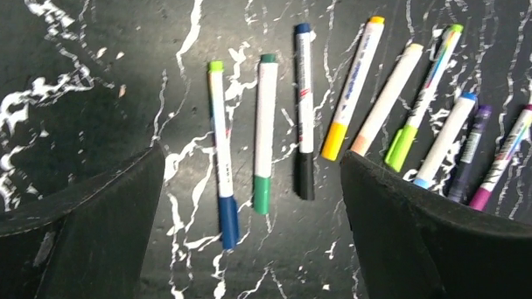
(1) How far forward until the jaws are level with the white marker located at (405, 66)?
Solution: 0.136 m.
(2) In this wrist-cam shot, is the pen located at (374, 26) on the left or the right side of the fingers?
Solution: Right.
(3) depth from camera for the pen located at (374, 26)
Solution: 0.275 m.
(4) How far are the tips of the gripper jaws from the dark blue cap located at (302, 28)?
Solution: 0.141 m.
(5) Gripper needs to go left or right to reach the white marker located at (405, 66)?
Solution: Right.
